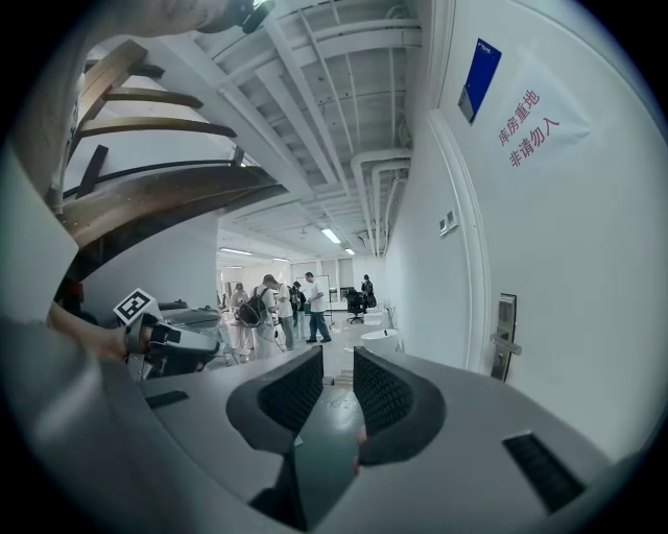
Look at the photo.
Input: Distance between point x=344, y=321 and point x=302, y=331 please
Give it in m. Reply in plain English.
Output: About 1.50 m, straight-line.
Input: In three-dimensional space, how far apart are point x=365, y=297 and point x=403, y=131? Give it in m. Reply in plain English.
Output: Best guess: 4.29 m.
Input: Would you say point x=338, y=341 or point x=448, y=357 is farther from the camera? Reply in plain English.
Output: That's point x=338, y=341.
